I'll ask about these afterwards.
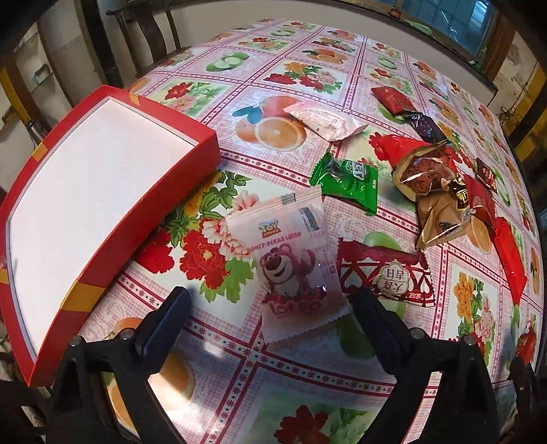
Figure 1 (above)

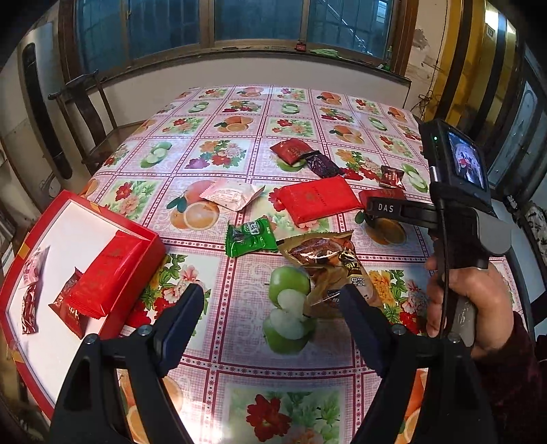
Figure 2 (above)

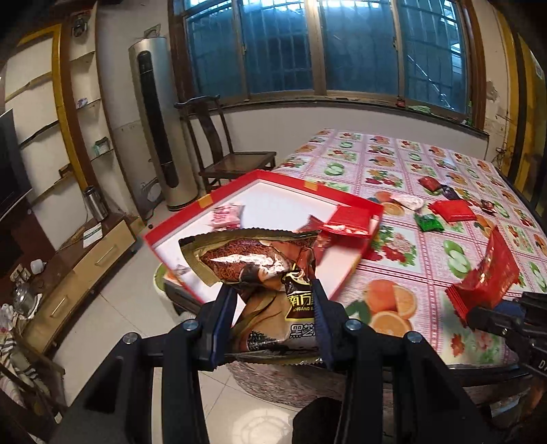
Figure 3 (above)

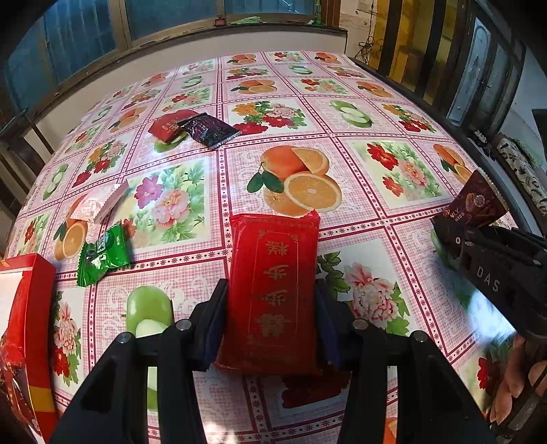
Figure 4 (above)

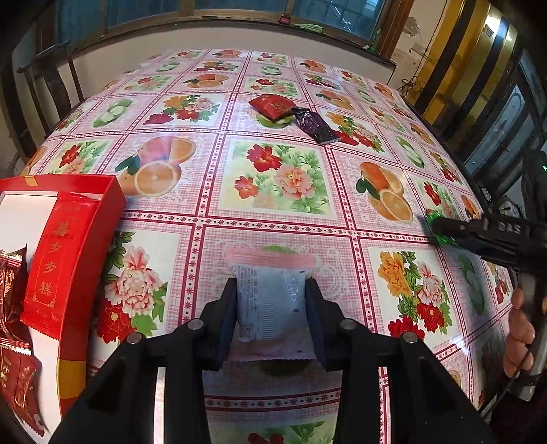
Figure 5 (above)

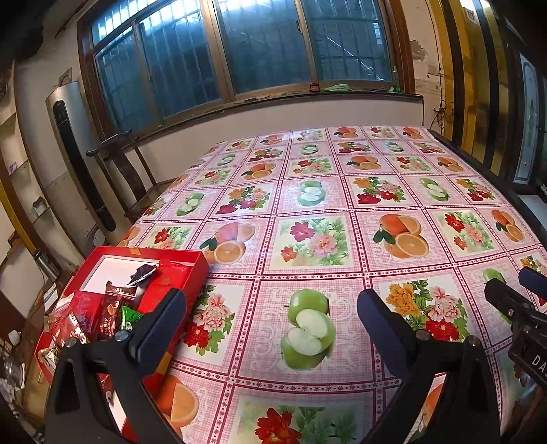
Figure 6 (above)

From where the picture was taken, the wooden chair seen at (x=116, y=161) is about 108.8 centimeters away.
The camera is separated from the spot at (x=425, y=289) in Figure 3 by 19.1 centimeters.
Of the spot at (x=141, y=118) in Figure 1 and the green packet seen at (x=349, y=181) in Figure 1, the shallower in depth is the green packet seen at (x=349, y=181) in Figure 1.
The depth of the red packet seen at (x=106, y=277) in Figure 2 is 14.9 centimeters.
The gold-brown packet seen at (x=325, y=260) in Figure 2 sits 17.5 centimeters from the camera.
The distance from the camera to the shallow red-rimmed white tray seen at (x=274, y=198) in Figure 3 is 37.4 centimeters.
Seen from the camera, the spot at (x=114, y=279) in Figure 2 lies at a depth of 14.9 centimeters.
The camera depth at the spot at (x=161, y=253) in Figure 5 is 13.0 centimeters.
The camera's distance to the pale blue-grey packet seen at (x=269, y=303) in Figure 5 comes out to 10.6 centimeters.
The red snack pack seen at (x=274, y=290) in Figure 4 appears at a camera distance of 10.7 centimeters.
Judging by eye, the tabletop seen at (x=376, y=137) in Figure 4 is 22.0 centimeters from the camera.
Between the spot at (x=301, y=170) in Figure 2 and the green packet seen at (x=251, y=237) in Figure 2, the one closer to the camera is the green packet seen at (x=251, y=237) in Figure 2.
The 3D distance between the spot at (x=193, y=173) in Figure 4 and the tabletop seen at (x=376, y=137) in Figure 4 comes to 21.7 centimeters.
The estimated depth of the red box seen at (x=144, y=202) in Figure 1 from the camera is 10.1 centimeters.
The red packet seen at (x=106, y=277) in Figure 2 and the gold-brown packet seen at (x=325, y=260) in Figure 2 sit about 20.4 centimeters from each other.
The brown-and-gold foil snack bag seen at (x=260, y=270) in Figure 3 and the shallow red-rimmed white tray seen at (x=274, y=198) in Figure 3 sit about 28.0 centimeters from each other.
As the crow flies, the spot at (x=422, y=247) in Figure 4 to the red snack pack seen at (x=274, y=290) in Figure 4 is 12.7 centimeters.
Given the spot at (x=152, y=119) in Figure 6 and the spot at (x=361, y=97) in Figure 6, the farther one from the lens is the spot at (x=152, y=119) in Figure 6.
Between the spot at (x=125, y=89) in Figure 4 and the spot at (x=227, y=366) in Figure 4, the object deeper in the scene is the spot at (x=125, y=89) in Figure 4.
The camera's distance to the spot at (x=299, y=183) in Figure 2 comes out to 26.6 centimeters.
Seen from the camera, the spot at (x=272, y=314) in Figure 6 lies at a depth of 19.8 centimeters.
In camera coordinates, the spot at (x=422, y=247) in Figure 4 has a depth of 13.9 centimeters.
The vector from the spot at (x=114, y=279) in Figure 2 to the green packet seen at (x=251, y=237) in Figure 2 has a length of 14.4 centimeters.
